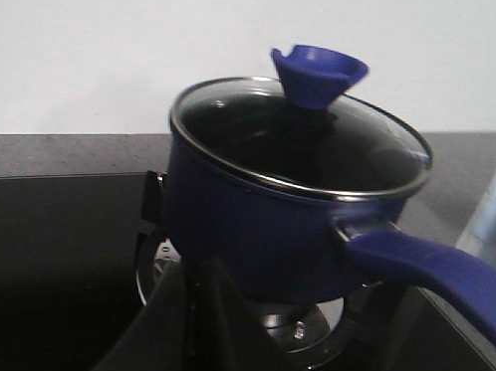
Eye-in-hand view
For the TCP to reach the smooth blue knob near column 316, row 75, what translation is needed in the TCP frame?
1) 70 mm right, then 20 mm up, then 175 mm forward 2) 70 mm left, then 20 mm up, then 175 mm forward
1) 70 mm right, then 20 mm up, then 175 mm forward

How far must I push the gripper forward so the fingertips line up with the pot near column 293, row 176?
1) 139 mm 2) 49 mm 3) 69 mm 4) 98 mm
1) 139 mm

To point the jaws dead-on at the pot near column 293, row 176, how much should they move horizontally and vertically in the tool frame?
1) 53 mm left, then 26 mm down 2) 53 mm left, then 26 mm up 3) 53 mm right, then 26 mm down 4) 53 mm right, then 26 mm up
3) 53 mm right, then 26 mm down

